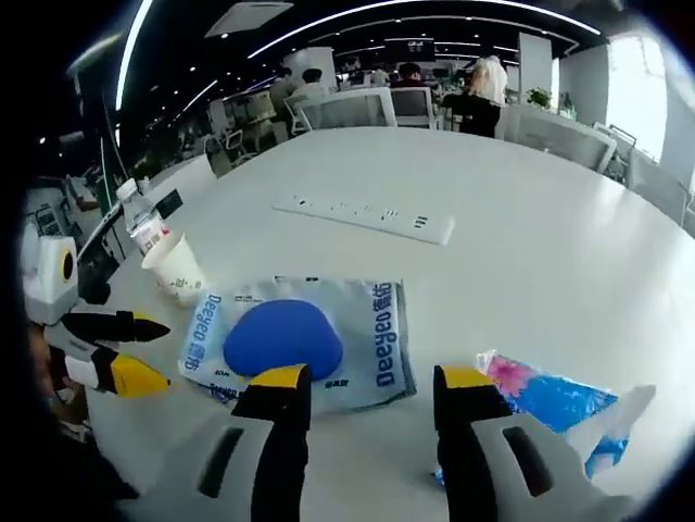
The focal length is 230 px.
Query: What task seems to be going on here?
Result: Handling packets on a table
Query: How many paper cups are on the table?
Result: There is one paper cup on the table.
Query: Give the depth of the cup at pixel [177, 266] relative to the camera.
Result: approximately 19.5 centimeters
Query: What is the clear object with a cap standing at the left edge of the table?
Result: A plastic bottle
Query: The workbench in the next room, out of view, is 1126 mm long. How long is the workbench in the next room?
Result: 1126 mm
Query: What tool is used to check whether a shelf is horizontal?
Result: A spirit level
